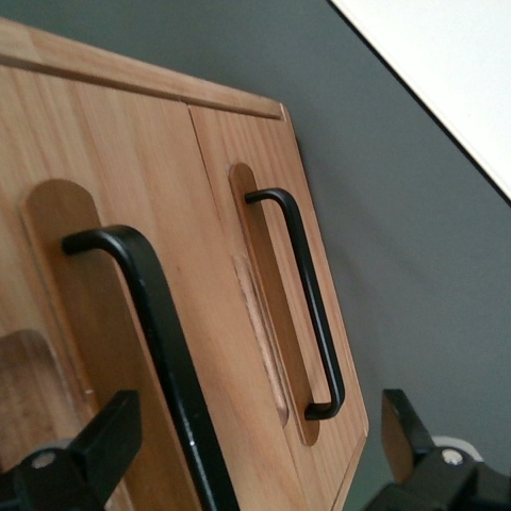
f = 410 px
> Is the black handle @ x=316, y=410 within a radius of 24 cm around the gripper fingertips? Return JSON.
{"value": true}
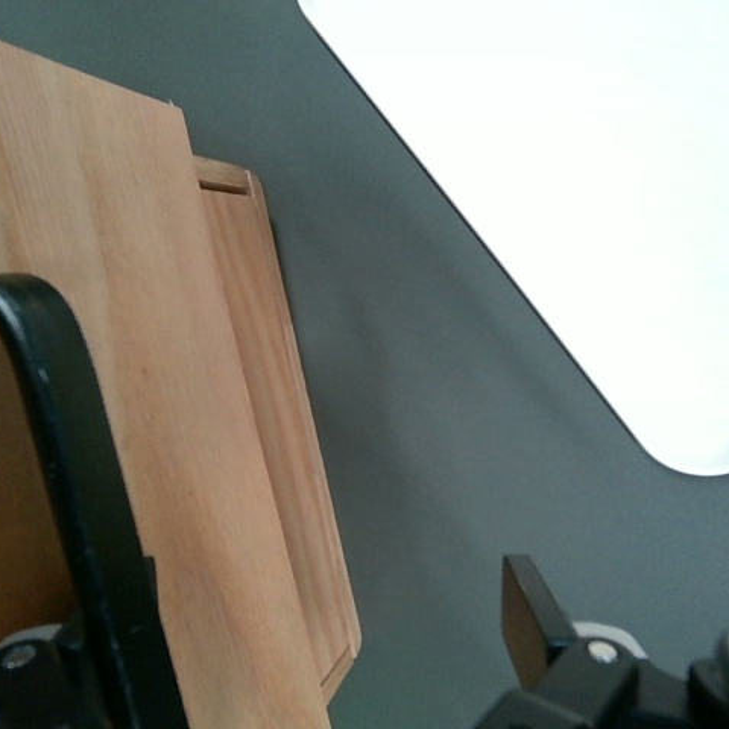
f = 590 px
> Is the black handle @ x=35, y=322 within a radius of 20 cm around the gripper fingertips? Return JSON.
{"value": true}
